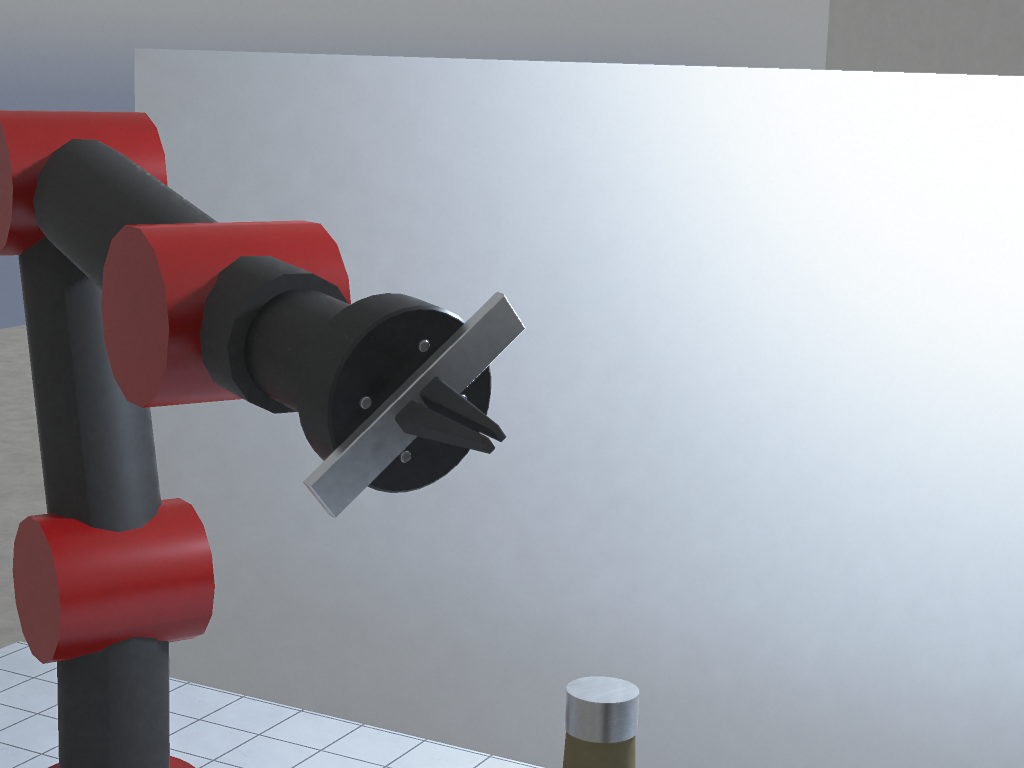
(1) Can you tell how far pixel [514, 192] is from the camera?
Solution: 1305 mm
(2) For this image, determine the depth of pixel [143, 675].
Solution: 1007 mm
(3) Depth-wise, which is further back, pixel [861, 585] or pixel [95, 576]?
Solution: pixel [861, 585]
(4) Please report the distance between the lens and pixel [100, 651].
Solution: 994 mm
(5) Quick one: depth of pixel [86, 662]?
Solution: 996 mm
